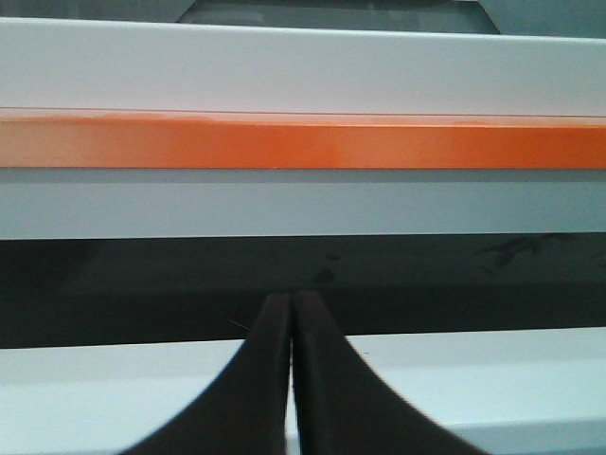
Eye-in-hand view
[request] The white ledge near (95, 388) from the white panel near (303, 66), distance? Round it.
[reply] 0.18 m.
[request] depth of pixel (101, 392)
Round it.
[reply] 0.22 m.
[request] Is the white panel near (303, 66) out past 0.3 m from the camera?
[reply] No.
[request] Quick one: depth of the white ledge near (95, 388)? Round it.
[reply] 0.23 m.
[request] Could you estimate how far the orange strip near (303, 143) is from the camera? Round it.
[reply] 0.20 m.
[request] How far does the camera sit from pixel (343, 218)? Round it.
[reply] 0.24 m.
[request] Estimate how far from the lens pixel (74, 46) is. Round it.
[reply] 0.20 m.
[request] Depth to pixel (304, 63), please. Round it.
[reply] 0.21 m.
